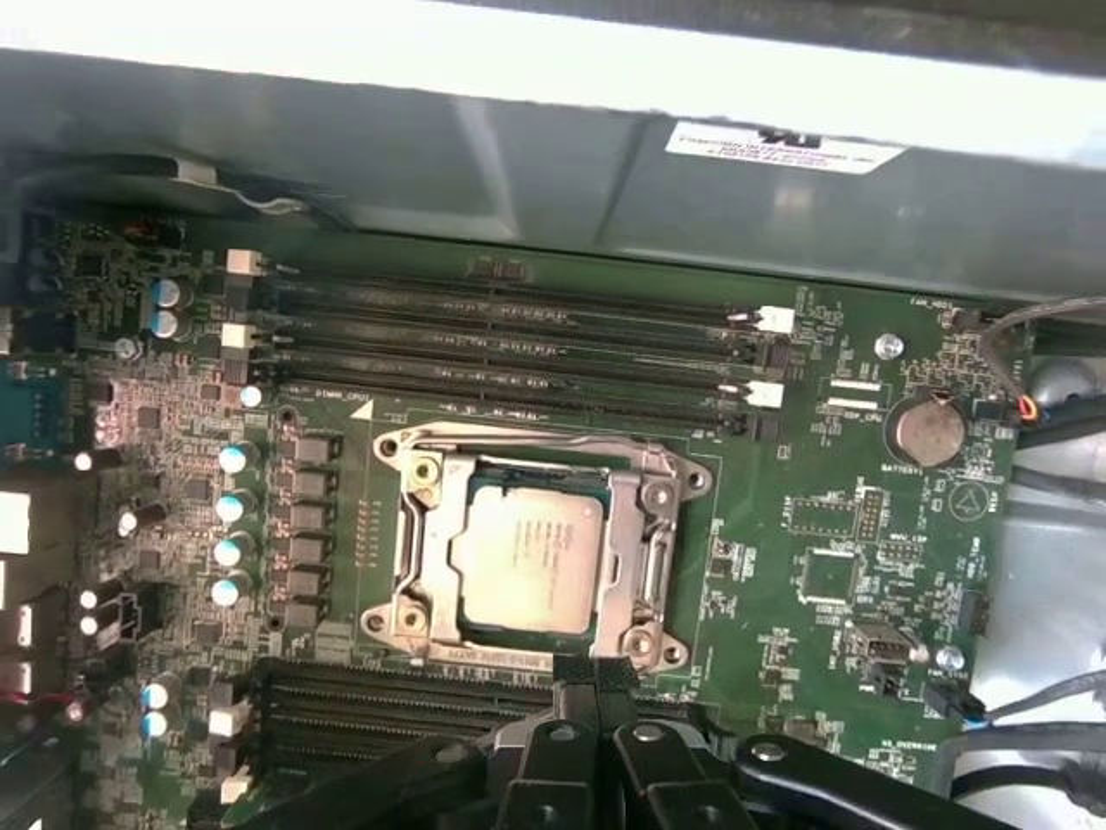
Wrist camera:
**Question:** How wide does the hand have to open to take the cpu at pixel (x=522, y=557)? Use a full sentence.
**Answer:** To fit around the cpu at pixel (x=522, y=557), the fingers should spread 45 millimetres.

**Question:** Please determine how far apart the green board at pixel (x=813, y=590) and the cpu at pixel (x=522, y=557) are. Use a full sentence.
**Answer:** Measured in 3D, the distance from the green board at pixel (x=813, y=590) to the cpu at pixel (x=522, y=557) is 93 millimetres.

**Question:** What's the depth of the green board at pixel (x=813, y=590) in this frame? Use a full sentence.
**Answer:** Along the camera's viewing axis, the green board at pixel (x=813, y=590) is 217 millimetres out.

